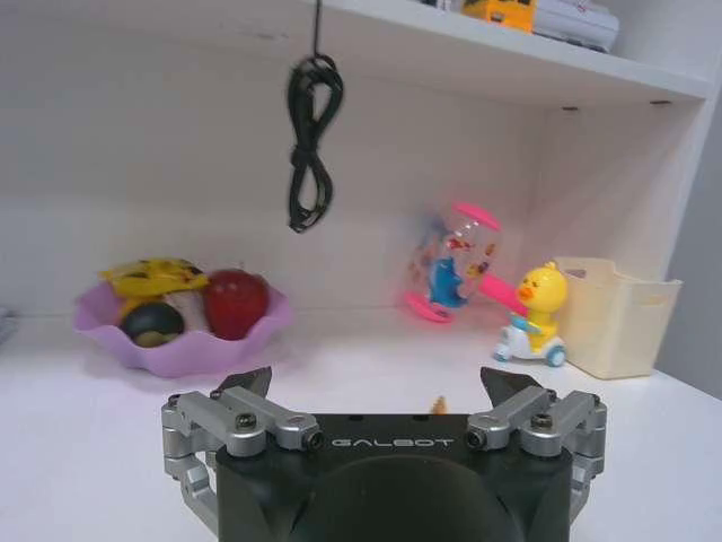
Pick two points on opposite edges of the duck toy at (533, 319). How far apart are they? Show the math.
Actual size ≈ 11.1 cm
Endpoints: (529, 359), (539, 268)
Size in pixels = √((539 - 529)² + (359 - 268)²) = 92 px
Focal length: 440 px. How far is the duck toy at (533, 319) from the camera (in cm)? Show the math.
Distance = focal length · actual size / size in pixels = 440 · 11.1 / 92 = 53.1 cm
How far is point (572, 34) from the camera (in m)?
0.526
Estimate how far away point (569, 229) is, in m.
0.673
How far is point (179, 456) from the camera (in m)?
0.158
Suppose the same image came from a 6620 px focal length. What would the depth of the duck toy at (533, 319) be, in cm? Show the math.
Distance = focal length · actual size / size in pixels = 6620 · 11.1 / 92 = 798.7 cm
